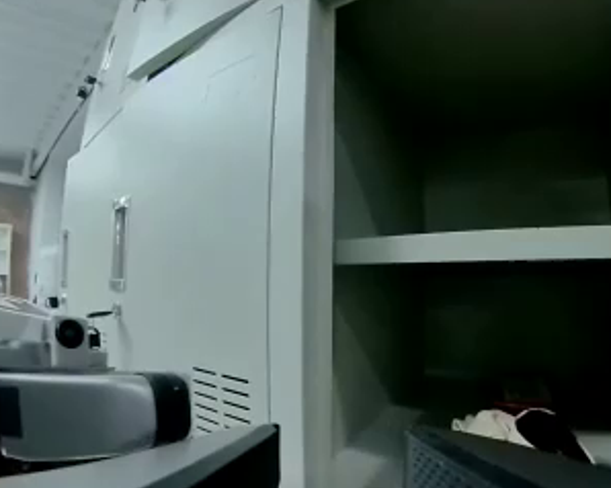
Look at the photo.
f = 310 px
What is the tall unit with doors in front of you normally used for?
Storing things

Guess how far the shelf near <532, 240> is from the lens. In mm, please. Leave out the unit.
154

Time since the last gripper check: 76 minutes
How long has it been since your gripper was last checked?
It has been 76 minutes since my gripper was last checked.

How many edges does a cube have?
A cube has 12 edges.

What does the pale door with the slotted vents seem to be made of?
Painted metal

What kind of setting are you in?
I'm indoors, right in front of some tall, pale storage cabinets.

